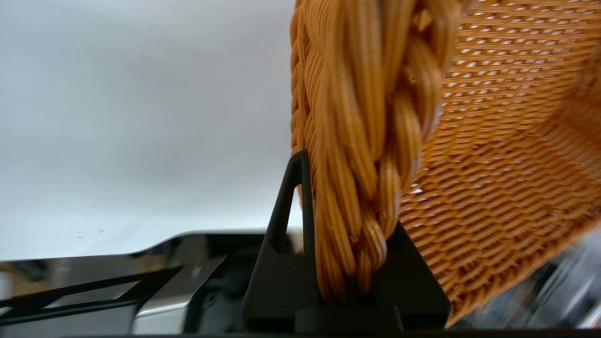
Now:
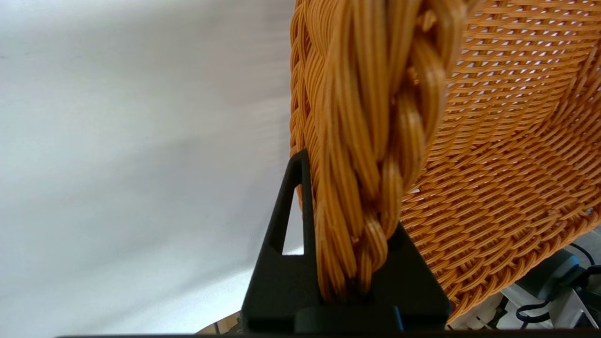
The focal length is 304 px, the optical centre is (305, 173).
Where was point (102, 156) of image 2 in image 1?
[225, 51]
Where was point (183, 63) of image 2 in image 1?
[286, 23]
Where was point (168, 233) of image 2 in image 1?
[227, 120]
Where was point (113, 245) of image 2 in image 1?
[197, 110]
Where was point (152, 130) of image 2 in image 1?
[254, 51]
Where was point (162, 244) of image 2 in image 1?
[220, 126]
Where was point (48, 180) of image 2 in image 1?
[194, 50]
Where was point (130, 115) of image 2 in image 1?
[250, 37]
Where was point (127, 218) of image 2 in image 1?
[214, 97]
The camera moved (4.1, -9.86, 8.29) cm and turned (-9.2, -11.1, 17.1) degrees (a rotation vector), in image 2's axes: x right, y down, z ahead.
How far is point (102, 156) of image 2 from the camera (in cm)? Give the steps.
Same point in image 1: (225, 51)
Lens distortion: small
Corrected for the turn = (225, 51) rotated by (9.2, 11.1, -17.1) degrees = (241, 20)
Parallax in x = 241 - 102 = 139 px
Pixels from centre = 241 - 305 = -64 px
Depth = (focal length × move right - pixels from centre × move ahead) / parallax = (304 × 4.1 - (-64) × 8.29) / 139 = (1246.4 - (-530.56)) / 139 = 1776.96 / 139 = 12.8 cm
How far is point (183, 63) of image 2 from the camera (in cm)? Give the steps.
Same point in image 1: (286, 23)
Lens distortion: small
Corrected for the turn = (286, 23) rotated by (9.2, 11.1, -17.1) degrees = (290, -37)
Parallax in x = 290 - 183 = 107 px
Pixels from centre = 290 - 305 = -15 px
Depth = (focal length × move right - pixels from centre × move ahead) / parallax = (304 × 4.1 - (-15) × 8.29) / 107 = (1246.4 - (-124.35)) / 107 = 1370.75 / 107 = 12.8 cm
